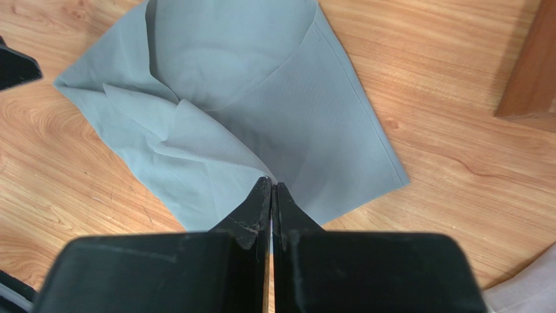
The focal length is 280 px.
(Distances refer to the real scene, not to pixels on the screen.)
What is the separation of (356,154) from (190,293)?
177 mm

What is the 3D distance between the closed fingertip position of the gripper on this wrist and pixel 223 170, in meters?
0.062

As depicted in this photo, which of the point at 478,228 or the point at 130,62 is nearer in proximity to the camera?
the point at 478,228

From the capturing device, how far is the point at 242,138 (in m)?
0.212

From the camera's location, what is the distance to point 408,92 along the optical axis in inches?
7.25

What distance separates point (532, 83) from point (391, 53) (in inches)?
2.98

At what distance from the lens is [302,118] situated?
0.658 ft

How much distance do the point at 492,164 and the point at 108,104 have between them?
0.285 meters

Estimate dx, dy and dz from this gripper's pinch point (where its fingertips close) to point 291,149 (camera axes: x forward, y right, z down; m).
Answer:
(0.055, 0.013, -0.022)

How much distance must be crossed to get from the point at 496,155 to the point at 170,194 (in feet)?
0.759

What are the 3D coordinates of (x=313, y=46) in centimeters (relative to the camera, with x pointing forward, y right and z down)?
(19.6, 2.7, -7.6)

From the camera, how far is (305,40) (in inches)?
7.77

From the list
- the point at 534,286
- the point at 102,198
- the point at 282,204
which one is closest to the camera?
the point at 282,204

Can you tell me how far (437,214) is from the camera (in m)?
0.185

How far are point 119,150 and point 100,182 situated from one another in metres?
0.042

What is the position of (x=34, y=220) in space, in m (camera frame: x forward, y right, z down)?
(0.274, -0.237, 0.064)

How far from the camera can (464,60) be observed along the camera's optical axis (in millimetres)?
175

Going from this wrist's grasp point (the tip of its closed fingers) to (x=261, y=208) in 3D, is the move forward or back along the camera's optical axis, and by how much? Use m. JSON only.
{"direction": "back", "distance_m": 0.048}

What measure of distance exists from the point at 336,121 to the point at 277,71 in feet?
0.183

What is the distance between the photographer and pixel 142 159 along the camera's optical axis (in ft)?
0.746

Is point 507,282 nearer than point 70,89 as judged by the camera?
Yes

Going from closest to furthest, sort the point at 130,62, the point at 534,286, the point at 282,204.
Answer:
the point at 282,204 → the point at 534,286 → the point at 130,62

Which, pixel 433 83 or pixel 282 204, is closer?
pixel 282 204

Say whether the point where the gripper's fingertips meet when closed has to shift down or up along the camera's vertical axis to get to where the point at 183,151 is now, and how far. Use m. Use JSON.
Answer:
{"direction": "up", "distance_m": 0.020}

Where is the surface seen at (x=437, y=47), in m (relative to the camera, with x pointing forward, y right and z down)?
(0.178, 0.105, -0.070)

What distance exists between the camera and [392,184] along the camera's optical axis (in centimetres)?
19.0

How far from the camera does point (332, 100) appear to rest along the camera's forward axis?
7.66 inches
